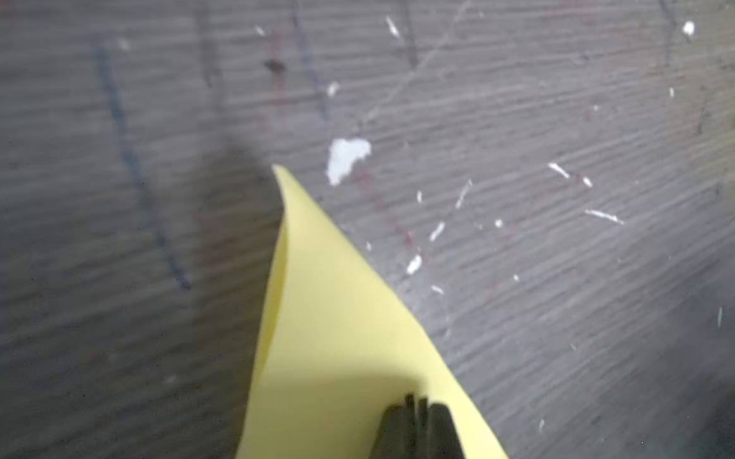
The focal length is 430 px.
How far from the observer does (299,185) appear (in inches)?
3.11

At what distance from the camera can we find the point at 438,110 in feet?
0.29

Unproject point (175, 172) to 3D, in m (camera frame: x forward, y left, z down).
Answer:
(0.070, 0.030, -0.009)

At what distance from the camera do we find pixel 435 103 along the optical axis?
8.9cm

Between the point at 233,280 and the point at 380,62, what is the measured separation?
47 mm

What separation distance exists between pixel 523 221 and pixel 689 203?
0.277ft

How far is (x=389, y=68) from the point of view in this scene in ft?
0.27

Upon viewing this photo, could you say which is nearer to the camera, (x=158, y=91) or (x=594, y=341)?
(x=158, y=91)

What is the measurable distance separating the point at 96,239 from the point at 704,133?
18.2 centimetres

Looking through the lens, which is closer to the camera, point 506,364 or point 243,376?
point 243,376

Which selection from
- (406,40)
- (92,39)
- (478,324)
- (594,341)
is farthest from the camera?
(594,341)

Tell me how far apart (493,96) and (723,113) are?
0.12 meters

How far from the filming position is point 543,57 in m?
0.10

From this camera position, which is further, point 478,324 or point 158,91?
point 478,324

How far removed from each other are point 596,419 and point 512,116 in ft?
0.32

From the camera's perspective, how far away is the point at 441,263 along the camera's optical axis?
0.317 ft

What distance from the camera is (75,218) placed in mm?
65

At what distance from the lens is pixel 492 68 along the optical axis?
95 millimetres

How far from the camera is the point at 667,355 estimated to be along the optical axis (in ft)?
0.49

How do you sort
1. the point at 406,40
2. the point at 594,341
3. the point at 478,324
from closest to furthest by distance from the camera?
the point at 406,40 → the point at 478,324 → the point at 594,341

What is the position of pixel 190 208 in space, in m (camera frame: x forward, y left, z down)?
(0.072, 0.028, -0.004)

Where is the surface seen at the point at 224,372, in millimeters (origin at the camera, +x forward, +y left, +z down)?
(79, 24, 23)

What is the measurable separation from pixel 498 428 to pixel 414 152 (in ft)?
0.24
